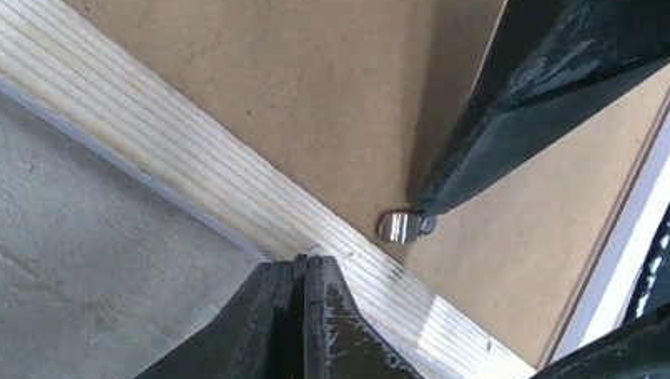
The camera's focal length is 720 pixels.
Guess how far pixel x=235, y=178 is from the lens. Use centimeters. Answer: That's 14.2 centimeters.
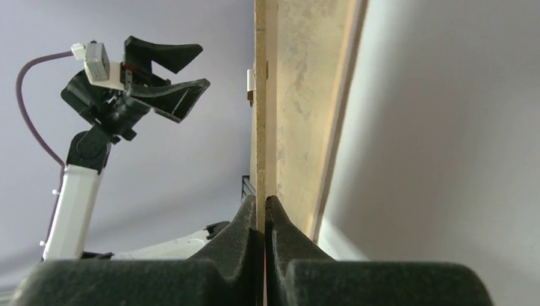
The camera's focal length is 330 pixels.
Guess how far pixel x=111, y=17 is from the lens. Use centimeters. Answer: That's 73.9 centimeters.
